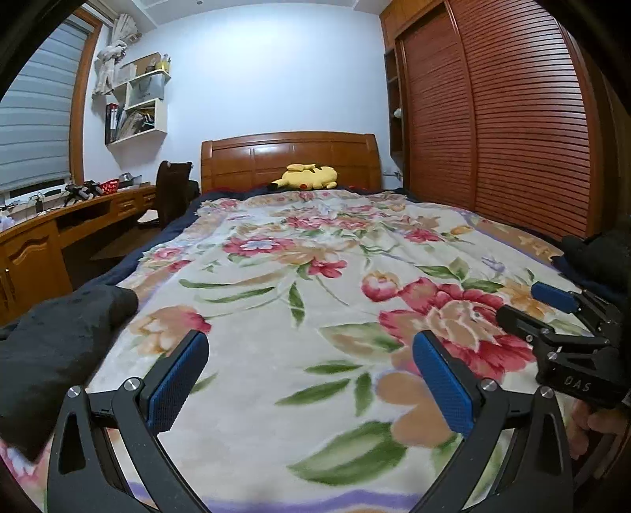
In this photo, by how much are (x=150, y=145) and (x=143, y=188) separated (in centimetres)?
46.3

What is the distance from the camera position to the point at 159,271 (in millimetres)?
521

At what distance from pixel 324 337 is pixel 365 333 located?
0.057 metres

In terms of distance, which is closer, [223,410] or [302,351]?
[223,410]

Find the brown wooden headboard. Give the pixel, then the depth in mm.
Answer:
(288, 158), 1699 mm

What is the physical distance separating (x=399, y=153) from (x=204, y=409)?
2.026 metres

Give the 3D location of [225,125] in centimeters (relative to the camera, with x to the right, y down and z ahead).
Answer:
(-65.0, -108.2, 158.8)

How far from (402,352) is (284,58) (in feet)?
7.145

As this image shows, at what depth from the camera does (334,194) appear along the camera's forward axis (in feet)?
4.844

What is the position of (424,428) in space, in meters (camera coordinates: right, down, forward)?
(0.105, 0.149, 0.167)

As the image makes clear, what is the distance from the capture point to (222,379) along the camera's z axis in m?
0.235

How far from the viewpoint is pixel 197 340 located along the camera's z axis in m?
0.094

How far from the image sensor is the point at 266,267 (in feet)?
1.744

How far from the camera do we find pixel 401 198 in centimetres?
137.4

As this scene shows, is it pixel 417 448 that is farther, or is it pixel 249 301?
pixel 249 301

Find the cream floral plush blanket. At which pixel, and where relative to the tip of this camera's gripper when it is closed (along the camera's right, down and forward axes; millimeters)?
[300,284], offset (-17, 1, 328)

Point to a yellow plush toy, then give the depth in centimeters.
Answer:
[310, 177], 156.4 centimeters

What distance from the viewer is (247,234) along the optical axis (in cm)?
79.2

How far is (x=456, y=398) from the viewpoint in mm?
63
